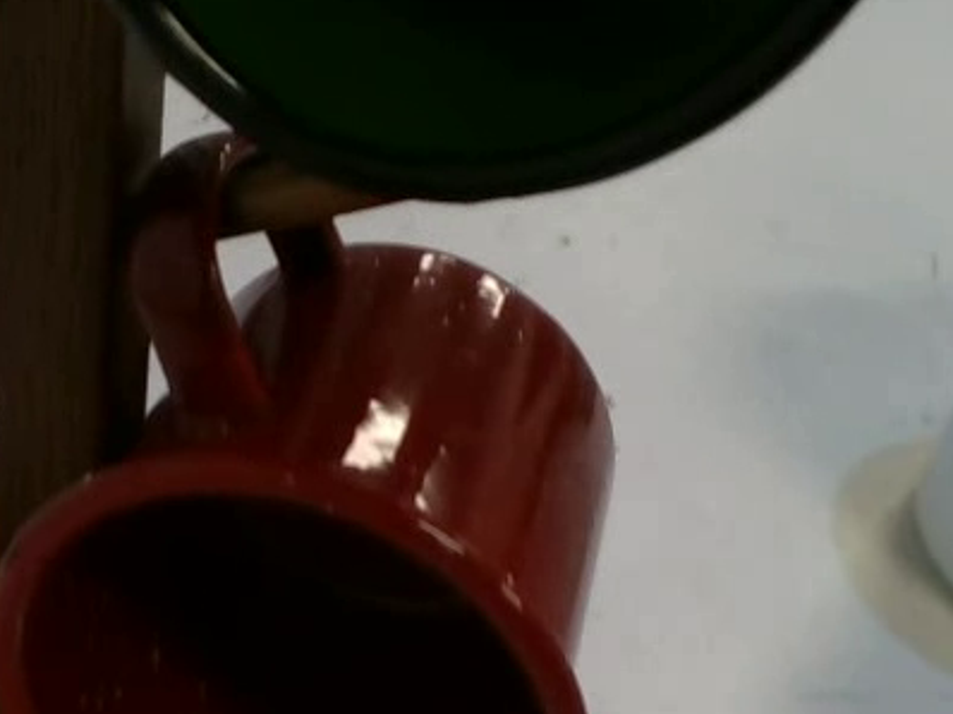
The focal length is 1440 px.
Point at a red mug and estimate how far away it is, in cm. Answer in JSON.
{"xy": [314, 600], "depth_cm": 30.8}
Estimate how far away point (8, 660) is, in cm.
24.0
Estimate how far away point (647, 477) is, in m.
0.415
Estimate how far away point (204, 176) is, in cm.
21.5
